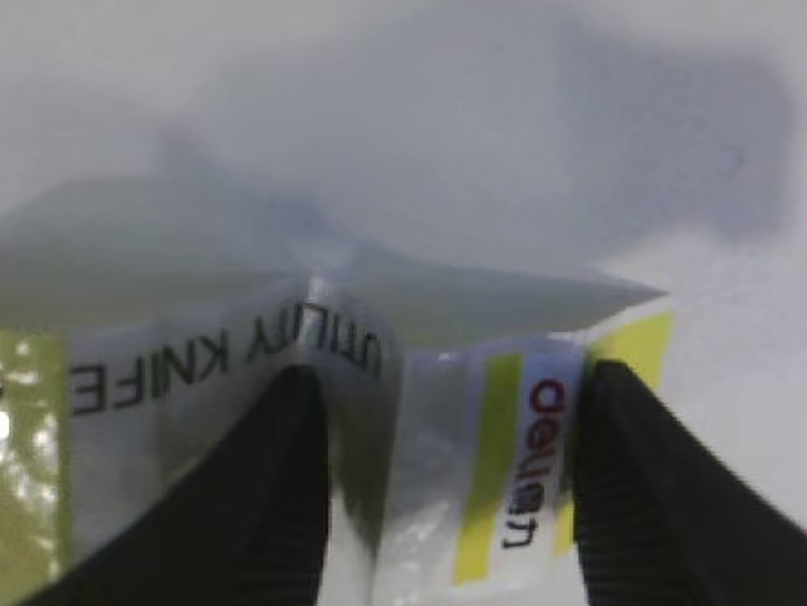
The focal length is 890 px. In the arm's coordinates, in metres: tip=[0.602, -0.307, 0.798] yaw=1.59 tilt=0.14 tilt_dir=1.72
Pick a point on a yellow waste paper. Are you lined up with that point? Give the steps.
Yellow waste paper: at (499, 456)
Spot straight below the gripper: (446, 390)
Offset right in the image ≈ 0.005 m
Offset up in the image ≈ -0.002 m
Image right, in the arm's axes = (cos(yaw), sin(yaw)) = (cos(1.59), sin(1.59)) = (-0.019, 1.000)
Image up, in the arm's axes = (-sin(yaw), cos(yaw)) = (-1.000, -0.019)
Move = offset right * image right + offset up * image up = 0.005 * (-0.019, 1.000) + (-0.002) * (-1.000, -0.019) = (0.002, 0.005) m
Goal = tip + move = (0.602, -0.307) + (0.002, 0.005) = (0.604, -0.302) m
Length of the move = sqrt(0.002^2 + 0.005^2) = 0.005 m
Lined up (within 0.02 m)? 0.005 < 0.02, so yes
